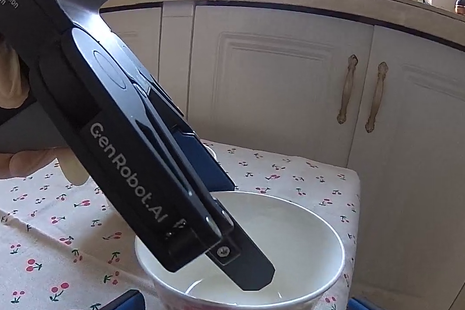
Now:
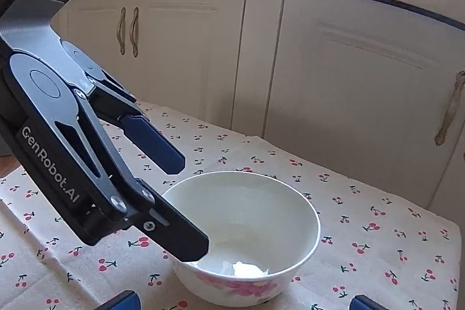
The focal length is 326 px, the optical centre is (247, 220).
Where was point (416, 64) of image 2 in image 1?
[311, 56]
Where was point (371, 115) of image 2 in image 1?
[277, 107]
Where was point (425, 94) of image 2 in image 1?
[322, 81]
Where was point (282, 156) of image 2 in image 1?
hidden
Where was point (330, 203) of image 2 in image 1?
[237, 165]
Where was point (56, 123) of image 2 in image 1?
moved
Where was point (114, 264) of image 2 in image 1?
[64, 218]
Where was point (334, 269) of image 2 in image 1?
hidden
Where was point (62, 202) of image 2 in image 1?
on the gripper
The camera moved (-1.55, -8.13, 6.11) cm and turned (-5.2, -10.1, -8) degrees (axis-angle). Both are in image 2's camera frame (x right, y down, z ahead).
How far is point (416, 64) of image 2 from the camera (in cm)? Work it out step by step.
Match in image 1: (311, 56)
Lens distortion: too large to triangulate
Estimated depth ≈ 45.0 cm
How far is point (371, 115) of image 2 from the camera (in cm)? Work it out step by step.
Match in image 1: (277, 107)
Lens distortion: too large to triangulate
Estimated depth ≈ 54.3 cm
